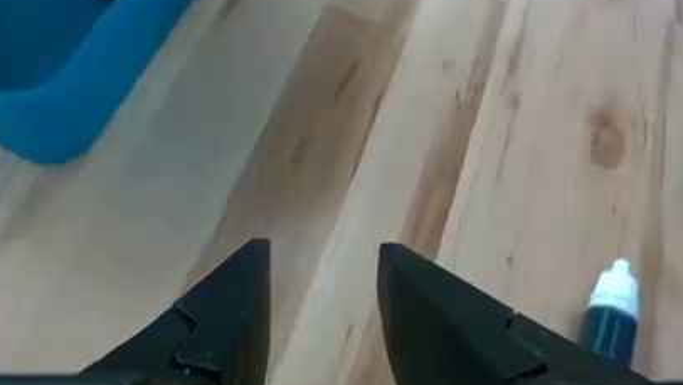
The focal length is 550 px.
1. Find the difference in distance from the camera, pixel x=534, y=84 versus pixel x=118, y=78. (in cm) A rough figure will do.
Depth difference is 8 cm.
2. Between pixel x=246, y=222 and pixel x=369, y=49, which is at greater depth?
Pixel x=369, y=49 is the farther one.
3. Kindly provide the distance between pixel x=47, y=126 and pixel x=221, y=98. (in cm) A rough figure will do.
My estimate is 8 cm.
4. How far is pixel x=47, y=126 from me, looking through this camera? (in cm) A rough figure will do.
Approximately 17 cm.
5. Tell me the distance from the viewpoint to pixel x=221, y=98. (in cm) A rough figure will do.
I'd say 23 cm.
